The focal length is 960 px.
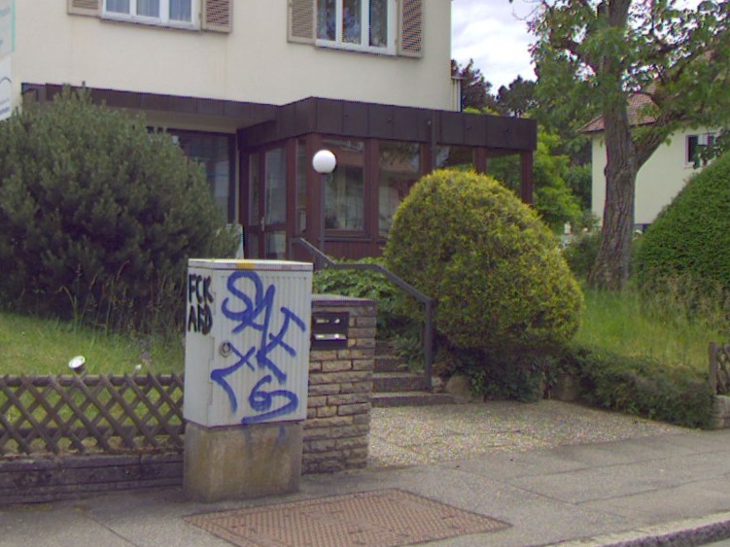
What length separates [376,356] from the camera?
34.5ft

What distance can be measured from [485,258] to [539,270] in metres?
0.52

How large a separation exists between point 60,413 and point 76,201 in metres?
2.61

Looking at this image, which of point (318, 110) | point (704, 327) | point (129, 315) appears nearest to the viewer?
point (129, 315)

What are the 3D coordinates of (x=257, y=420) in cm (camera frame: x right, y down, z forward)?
(-68, 89, 604)

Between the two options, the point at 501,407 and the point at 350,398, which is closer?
the point at 350,398

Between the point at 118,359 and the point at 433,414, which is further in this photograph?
the point at 433,414

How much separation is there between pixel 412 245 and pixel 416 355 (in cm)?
116

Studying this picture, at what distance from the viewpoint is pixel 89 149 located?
804cm

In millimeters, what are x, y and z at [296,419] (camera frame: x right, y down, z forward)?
(-475, 960, 6625)

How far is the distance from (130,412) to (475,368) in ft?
16.7

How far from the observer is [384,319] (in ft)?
36.8

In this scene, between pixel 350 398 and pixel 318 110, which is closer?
pixel 350 398

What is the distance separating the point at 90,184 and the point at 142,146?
2.41ft

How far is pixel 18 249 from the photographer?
8229 millimetres

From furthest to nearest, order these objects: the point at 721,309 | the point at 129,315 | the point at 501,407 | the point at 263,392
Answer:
1. the point at 721,309
2. the point at 501,407
3. the point at 129,315
4. the point at 263,392

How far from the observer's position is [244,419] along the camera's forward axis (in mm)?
5915

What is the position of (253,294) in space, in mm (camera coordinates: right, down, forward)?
(-700, 126, 5946)

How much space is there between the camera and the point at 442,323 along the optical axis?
10.3m

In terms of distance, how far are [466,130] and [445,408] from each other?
9.84 metres

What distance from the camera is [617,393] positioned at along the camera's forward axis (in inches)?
409

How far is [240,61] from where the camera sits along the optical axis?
60.6 ft

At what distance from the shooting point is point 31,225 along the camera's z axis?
7.87 meters
